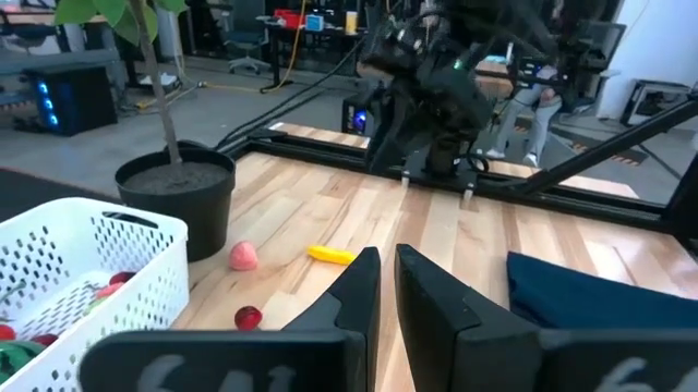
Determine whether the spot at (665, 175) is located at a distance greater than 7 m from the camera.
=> No
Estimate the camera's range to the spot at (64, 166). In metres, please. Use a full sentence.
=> The spot at (64, 166) appears at a camera distance of 2.38 m.
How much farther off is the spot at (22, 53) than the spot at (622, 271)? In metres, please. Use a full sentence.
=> Relative to the camera, the spot at (22, 53) is deeper than the spot at (622, 271) by 2.53 m.
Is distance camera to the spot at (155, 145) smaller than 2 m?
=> No
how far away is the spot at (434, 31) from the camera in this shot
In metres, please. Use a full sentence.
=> The distance from the camera to the spot at (434, 31) is 0.35 m.
